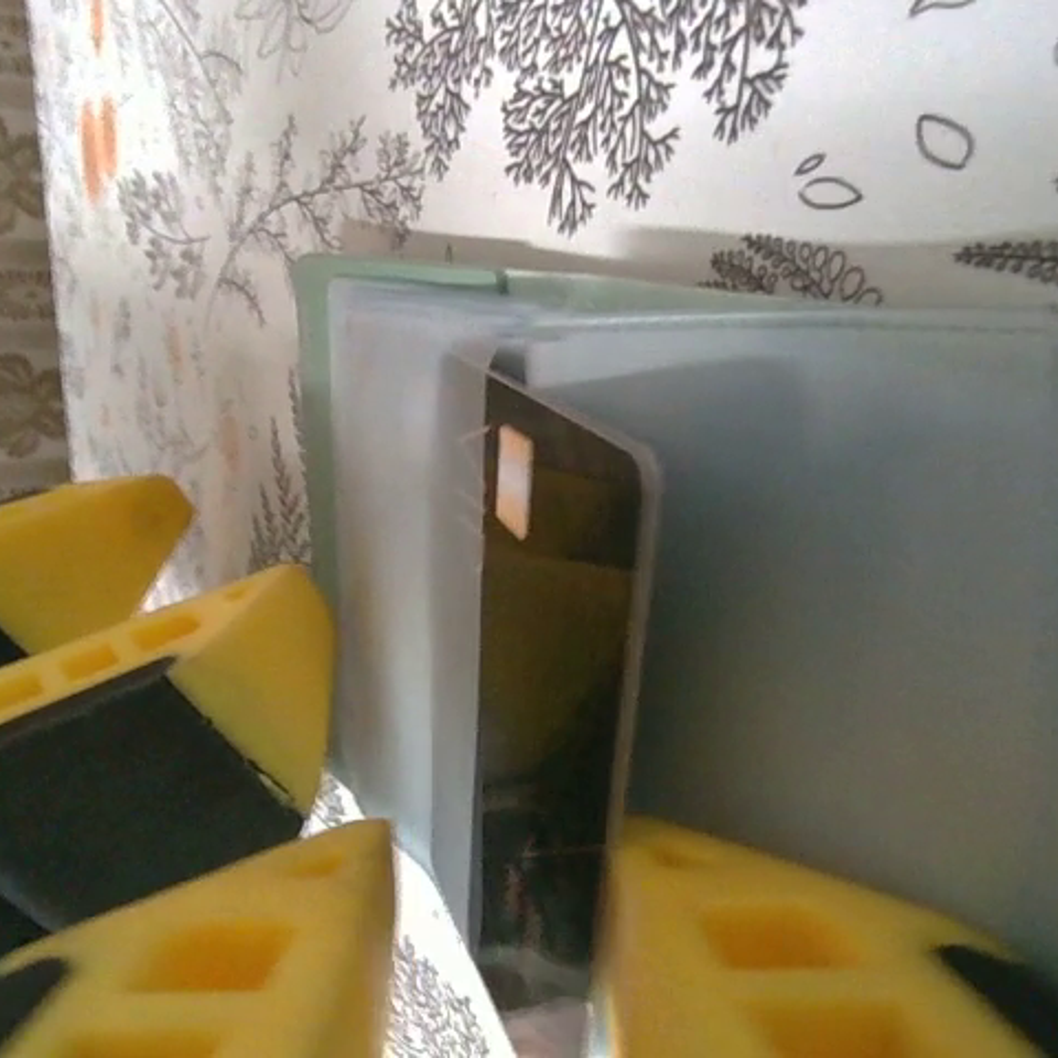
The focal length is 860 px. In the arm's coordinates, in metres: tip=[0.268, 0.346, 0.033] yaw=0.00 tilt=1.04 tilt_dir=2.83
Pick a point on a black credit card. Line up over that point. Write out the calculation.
Black credit card: pixel (547, 664)
Spot straight below the gripper: (552, 838)
Offset right in the picture ≈ -0.002 m
Offset up in the picture ≈ 0.020 m
Picture right, in the arm's axes = (cos(yaw), sin(yaw)) = (cos(0.00), sin(0.00)) = (1.000, 0.000)
Picture up, in the arm's axes = (-sin(yaw), cos(yaw)) = (0.000, 1.000)
Move = offset right * picture right + offset up * picture up = -0.002 * (1.000, 0.000) + 0.020 * (0.000, 1.000) = (-0.002, 0.020) m
Target = tip + move = (0.268, 0.346) + (-0.002, 0.020) = (0.266, 0.366) m
Length of the move = sqrt((-0.002)^2 + 0.020^2) = 0.02010 m
Lined up before the move (within 0.02 m)? 0.02010 >= 0.02, so no
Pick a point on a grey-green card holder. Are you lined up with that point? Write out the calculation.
Grey-green card holder: pixel (406, 281)
Spot straight below the gripper: (552, 838)
Offset right in the picture ≈ -0.051 m
Offset up in the picture ≈ 0.067 m
Picture right, in the arm's axes = (cos(yaw), sin(yaw)) = (cos(0.00), sin(0.00)) = (1.000, 0.000)
Picture up, in the arm's axes = (-sin(yaw), cos(yaw)) = (0.000, 1.000)
Move = offset right * picture right + offset up * picture up = -0.051 * (1.000, 0.000) + 0.067 * (0.000, 1.000) = (-0.051, 0.067) m
Target = tip + move = (0.268, 0.346) + (-0.051, 0.067) = (0.217, 0.413) m
Length of the move = sqrt((-0.051)^2 + 0.067^2) = 0.084 m
Lined up (within 0.02 m)? 0.084 >= 0.02, so no
